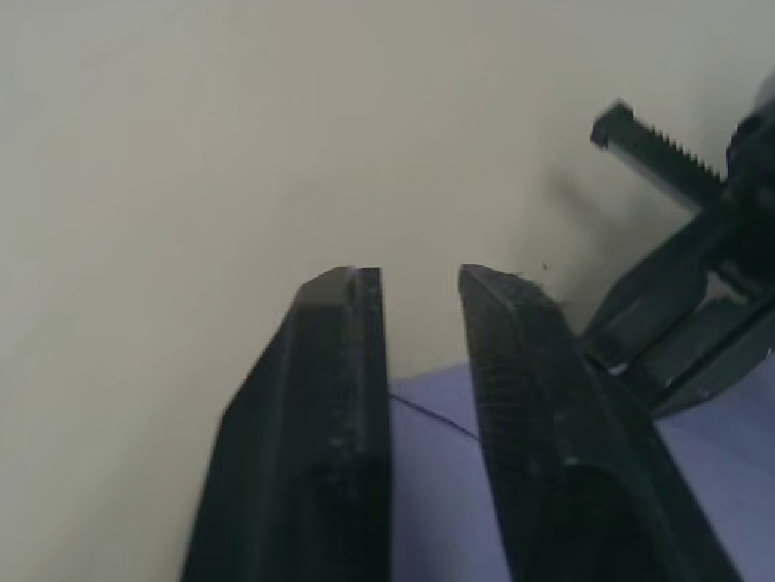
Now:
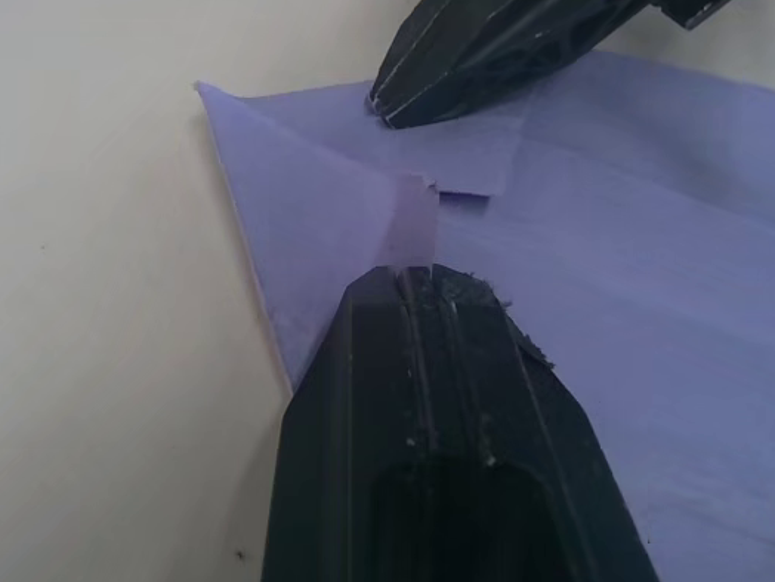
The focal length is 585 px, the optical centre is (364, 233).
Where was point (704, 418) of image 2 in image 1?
out of view
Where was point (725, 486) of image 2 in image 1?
out of view
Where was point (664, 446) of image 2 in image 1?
out of view
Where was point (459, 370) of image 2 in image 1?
on the gripper
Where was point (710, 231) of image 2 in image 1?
out of view
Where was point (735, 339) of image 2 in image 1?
out of view
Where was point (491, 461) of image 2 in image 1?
on the gripper
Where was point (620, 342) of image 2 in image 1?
out of view
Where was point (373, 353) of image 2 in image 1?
on the gripper
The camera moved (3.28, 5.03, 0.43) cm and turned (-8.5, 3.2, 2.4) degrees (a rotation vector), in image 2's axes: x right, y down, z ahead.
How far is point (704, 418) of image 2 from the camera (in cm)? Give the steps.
Same point in image 1: out of view, so can't triangulate
Depth: about 9.3 cm
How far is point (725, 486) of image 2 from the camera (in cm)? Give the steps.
Same point in image 1: out of view, so can't triangulate
Depth: about 8.7 cm
